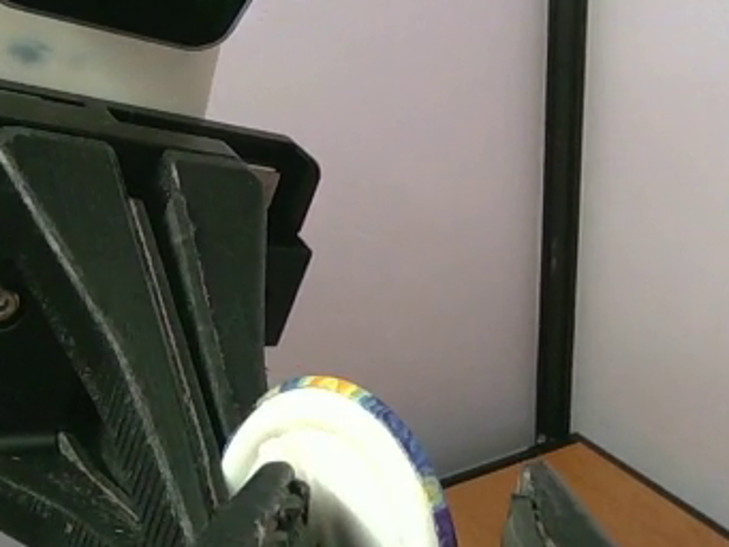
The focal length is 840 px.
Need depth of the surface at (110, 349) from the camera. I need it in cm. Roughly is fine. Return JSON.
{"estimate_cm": 12}
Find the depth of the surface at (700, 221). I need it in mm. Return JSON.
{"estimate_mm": 734}
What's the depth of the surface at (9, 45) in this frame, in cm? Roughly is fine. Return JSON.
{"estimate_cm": 15}
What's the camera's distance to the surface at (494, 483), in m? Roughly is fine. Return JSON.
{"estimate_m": 0.83}
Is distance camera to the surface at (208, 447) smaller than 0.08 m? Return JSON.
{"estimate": false}
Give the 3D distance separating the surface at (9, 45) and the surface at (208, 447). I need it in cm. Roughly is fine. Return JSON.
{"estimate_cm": 8}
